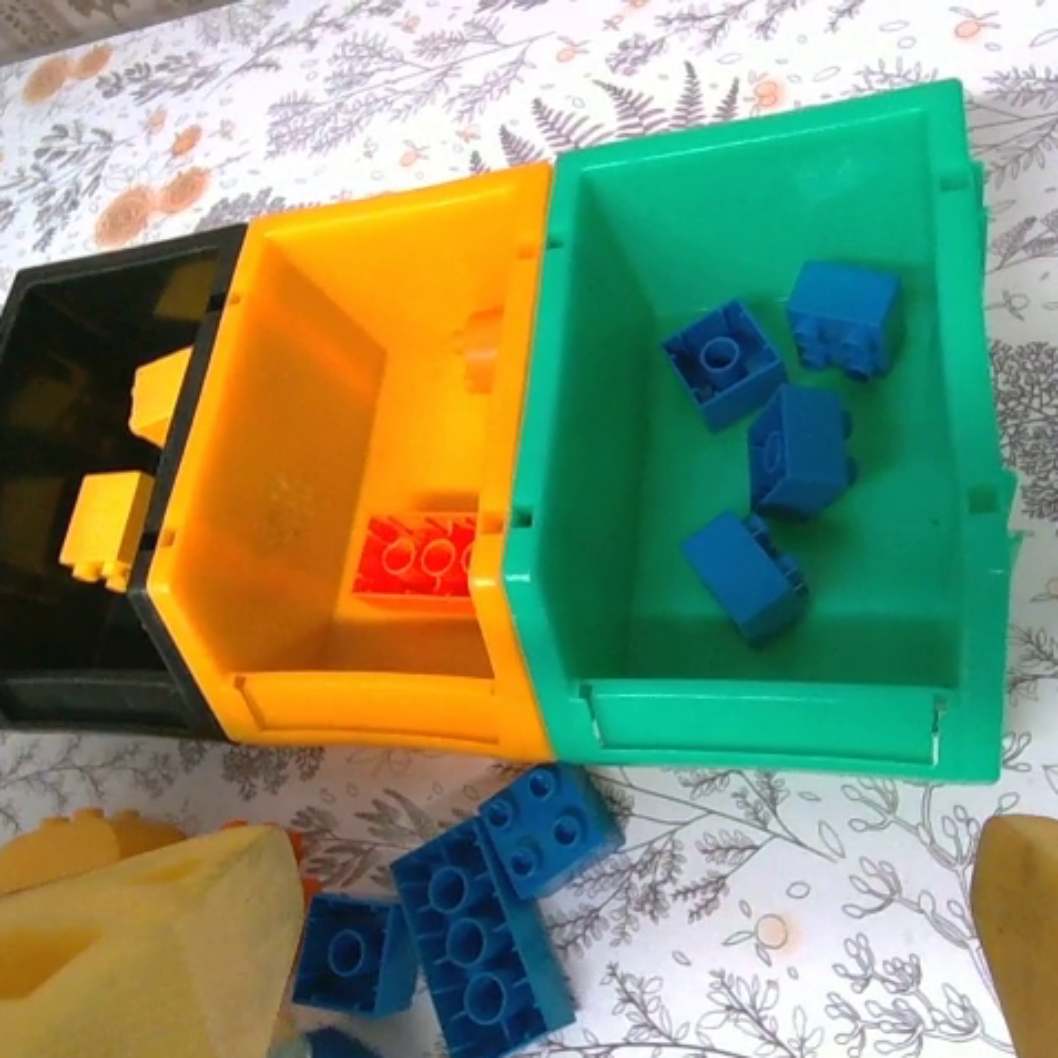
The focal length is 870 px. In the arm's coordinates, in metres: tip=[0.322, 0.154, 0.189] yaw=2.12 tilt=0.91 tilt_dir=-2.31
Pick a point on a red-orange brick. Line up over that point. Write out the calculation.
Red-orange brick: at (420, 555)
Where the gripper would land: (843, 890)
Offset right in the picture ≈ -0.129 m
Offset up in the picture ≈ 0.112 m
Picture right, in the arm's axes = (cos(yaw), sin(yaw)) = (cos(2.12), sin(2.12)) = (-0.522, 0.853)
Picture up, in the arm's axes = (-sin(yaw), cos(yaw)) = (-0.853, -0.522)
Move = offset right * picture right + offset up * picture up = -0.129 * (-0.522, 0.853) + 0.112 * (-0.853, -0.522) = (-0.028, -0.169) m
New position = tip + move = (0.322, 0.154) + (-0.028, -0.169) = (0.294, -0.015) m
Distance to move = sqrt((-0.028)^2 + (-0.169)^2) = 0.171 m
Lined up before the move (within 0.02 m)? 0.171 >= 0.02, so no
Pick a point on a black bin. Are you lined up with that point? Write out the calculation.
Black bin: at (65, 699)
Where the gripper would land: (843, 890)
Offset right in the picture ≈ -0.266 m
Offset up in the picture ≈ 0.070 m
Picture right, in the arm's axes = (cos(yaw), sin(yaw)) = (cos(2.12), sin(2.12)) = (-0.522, 0.853)
Picture up, in the arm's axes = (-sin(yaw), cos(yaw)) = (-0.853, -0.522)
Move = offset right * picture right + offset up * picture up = -0.266 * (-0.522, 0.853) + 0.070 * (-0.853, -0.522) = (0.079, -0.263) m
New position = tip + move = (0.322, 0.154) + (0.079, -0.263) = (0.401, -0.109) m
Distance to move = sqrt(0.079^2 + (-0.263)^2) = 0.275 m
Lined up (within 0.02 m)? 0.275 >= 0.02, so no
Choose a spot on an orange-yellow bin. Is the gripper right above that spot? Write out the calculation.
Orange-yellow bin: at (353, 333)
Where the gripper would land: (843, 890)
Offset right in the picture ≈ -0.163 m
Offset up in the picture ≈ 0.209 m
Picture right, in the arm's axes = (cos(yaw), sin(yaw)) = (cos(2.12), sin(2.12)) = (-0.522, 0.853)
Picture up, in the arm's axes = (-sin(yaw), cos(yaw)) = (-0.853, -0.522)
Move = offset right * picture right + offset up * picture up = -0.163 * (-0.522, 0.853) + 0.209 * (-0.853, -0.522) = (-0.093, -0.248) m
New position = tip + move = (0.322, 0.154) + (-0.093, -0.248) = (0.229, -0.094) m
Distance to move = sqrt((-0.093)^2 + (-0.248)^2) = 0.265 m
Lined up (within 0.02 m)? 0.265 >= 0.02, so no
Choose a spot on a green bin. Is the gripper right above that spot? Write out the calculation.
Green bin: at (619, 444)
Where the gripper would land: (843, 890)
Offset right in the picture ≈ -0.052 m
Offset up in the picture ≈ 0.136 m
Picture right, in the arm's axes = (cos(yaw), sin(yaw)) = (cos(2.12), sin(2.12)) = (-0.522, 0.853)
Picture up, in the arm's axes = (-sin(yaw), cos(yaw)) = (-0.853, -0.522)
Move = offset right * picture right + offset up * picture up = -0.052 * (-0.522, 0.853) + 0.136 * (-0.853, -0.522) = (-0.089, -0.115) m
New position = tip + move = (0.322, 0.154) + (-0.089, -0.115) = (0.233, 0.039) m
Distance to move = sqrt((-0.089)^2 + (-0.115)^2) = 0.145 m
Lined up (within 0.02 m)? 0.145 >= 0.02, so no
